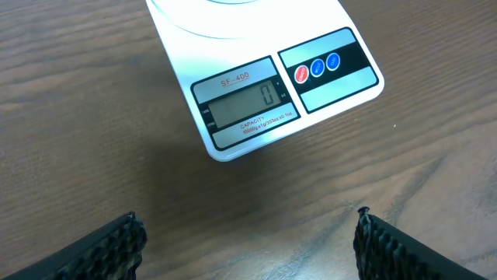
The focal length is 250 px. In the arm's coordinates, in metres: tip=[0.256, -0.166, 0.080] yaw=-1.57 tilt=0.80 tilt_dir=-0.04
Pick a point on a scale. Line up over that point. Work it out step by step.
Scale: at (275, 66)
Spot straight below the gripper: (242, 230)
Gap right in the image ~ 0.023 m
Gap up in the image ~ 0.121 m
Image right, in the arm's axes = (cos(yaw), sin(yaw)) = (cos(-1.57), sin(-1.57)) = (0.001, -1.000)
Image up, in the arm's axes = (-sin(yaw), cos(yaw)) = (1.000, 0.001)
Move = gap right * image right + gap up * image up = 0.023 * (0.001, -1.000) + 0.121 * (1.000, 0.001) = (0.121, -0.023) m
New position = tip + move = (0.256, -0.166) + (0.121, -0.023) = (0.377, -0.189) m
Length of the move = sqrt(0.121**2 + (-0.023)**2) = 0.123 m
Lined up already (within 0.02 m)? 0.123 >= 0.02, so no
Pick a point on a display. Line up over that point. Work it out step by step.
Display: at (256, 98)
Spot straight below the gripper: (242, 230)
Gap right in the image ~ 0.008 m
Gap up in the image ~ 0.094 m
Image right, in the arm's axes = (cos(yaw), sin(yaw)) = (cos(-1.57), sin(-1.57)) = (0.001, -1.000)
Image up, in the arm's axes = (-sin(yaw), cos(yaw)) = (1.000, 0.001)
Move = gap right * image right + gap up * image up = 0.008 * (0.001, -1.000) + 0.094 * (1.000, 0.001) = (0.094, -0.008) m
New position = tip + move = (0.256, -0.166) + (0.094, -0.008) = (0.350, -0.174) m
Length of the move = sqrt(0.094**2 + (-0.008)**2) = 0.094 m
Lined up already (within 0.02 m)? 0.094 >= 0.02, so no
